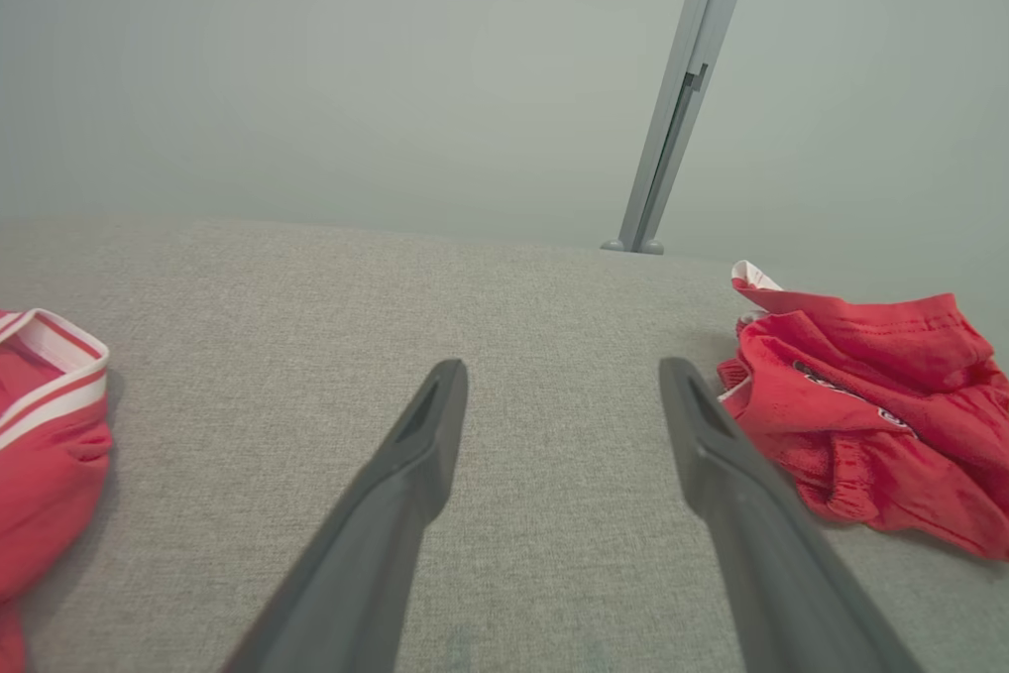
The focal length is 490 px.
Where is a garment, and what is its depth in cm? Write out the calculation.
Location: (871, 393)
Opposite edges: (873, 527), (909, 302)
Size in the image = √((909 - 873)² + (527 - 302)²) = 228 px
True size ≈ 12.4 cm
Depth = focal length · true size / size in the image = 490 · 12.4 / 228 = 26.6 cm
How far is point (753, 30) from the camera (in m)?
0.627
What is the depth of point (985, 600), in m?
0.225
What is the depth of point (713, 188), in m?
0.759
